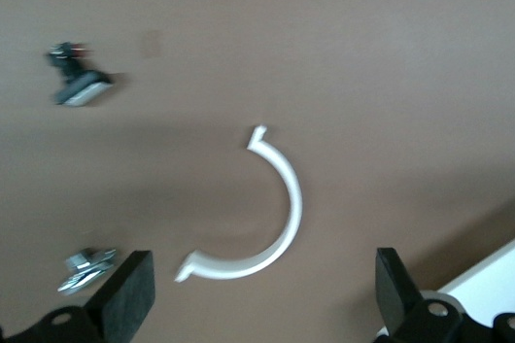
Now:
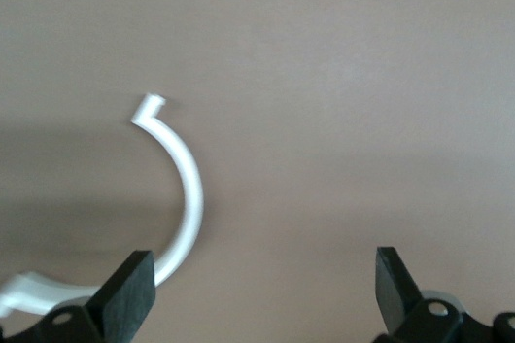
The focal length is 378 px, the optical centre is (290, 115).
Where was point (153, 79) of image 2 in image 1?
[257, 113]
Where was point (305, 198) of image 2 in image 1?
[381, 189]
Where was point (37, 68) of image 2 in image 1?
[182, 117]
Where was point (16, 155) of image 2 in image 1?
[177, 177]
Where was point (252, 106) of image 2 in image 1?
[330, 123]
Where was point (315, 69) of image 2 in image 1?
[377, 87]
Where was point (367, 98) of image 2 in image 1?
[425, 104]
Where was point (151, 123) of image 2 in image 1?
[260, 146]
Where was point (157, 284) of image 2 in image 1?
[274, 260]
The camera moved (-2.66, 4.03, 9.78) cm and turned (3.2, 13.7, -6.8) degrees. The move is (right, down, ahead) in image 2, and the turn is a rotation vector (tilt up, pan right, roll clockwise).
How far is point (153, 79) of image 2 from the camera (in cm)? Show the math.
Match in image 1: (257, 113)
Lens distortion: small
Without the rotation = (257, 113) rotated by (-3.2, -13.7, 6.8) degrees = (161, 125)
Disparity in y = 125 − 79 = 46 px
Pixels from centre = 125 − 115 = 10 px
Depth = (focal length × move down − pixels from centre × move ahead) / disparity = (378 × 4.03 − 10 × 9.78) / 46 = (1523.34 − 97.8) / 46 = 1425.54 / 46 = 31.0 cm
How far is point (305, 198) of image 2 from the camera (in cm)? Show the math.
Match in image 1: (381, 189)
Lens distortion: small
Without the rotation = (381, 189) rotated by (-3.2, -13.7, 6.8) degrees = (279, 214)
Disparity in x = 279 − 305 = -26 px
Pixels from centre = 279 − 290 = -11 px
Depth = (focal length × move right − pixels from centre × move ahead) / disparity = (378 × (-2.66) − (-11) × 9.78) / (-26) = (-1005.48 − (-107.58)) / (-26) = -897.9 / (-26) = 34.5 cm
